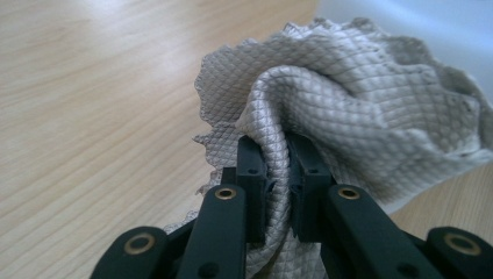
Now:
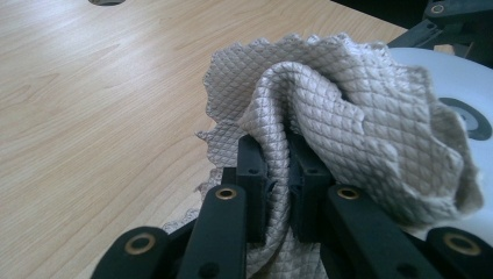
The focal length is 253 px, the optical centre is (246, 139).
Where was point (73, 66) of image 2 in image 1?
[104, 15]
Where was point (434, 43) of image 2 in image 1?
moved
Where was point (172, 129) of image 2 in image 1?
[187, 72]
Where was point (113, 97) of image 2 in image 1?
[136, 41]
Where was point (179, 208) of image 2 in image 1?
[185, 137]
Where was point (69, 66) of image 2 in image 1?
[99, 14]
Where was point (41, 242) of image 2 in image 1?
[59, 150]
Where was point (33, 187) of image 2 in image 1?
[57, 108]
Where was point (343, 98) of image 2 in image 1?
moved
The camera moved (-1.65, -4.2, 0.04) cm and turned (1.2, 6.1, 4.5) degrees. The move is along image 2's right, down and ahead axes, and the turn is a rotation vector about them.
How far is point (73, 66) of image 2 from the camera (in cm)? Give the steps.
In image 1: (104, 15)
Lens distortion: small
With the camera's turn undone = (104, 15) rotated by (-1.2, -6.1, -4.5) degrees = (58, 26)
Disparity in y = 26 - 66 = -40 px
Pixels from centre = 26 - 139 = -113 px
Depth = (focal length * move down - pixels from centre * move ahead) / disparity = (253 * (-4.2) - (-113) * 0.04) / (-40) = (-1062.6 - (-4.52)) / (-40) = -1058.08 / (-40) = 26.5 cm
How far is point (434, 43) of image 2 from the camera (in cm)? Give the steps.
In image 1: it moved, so can't triangulate
Estimated depth: about 11.4 cm
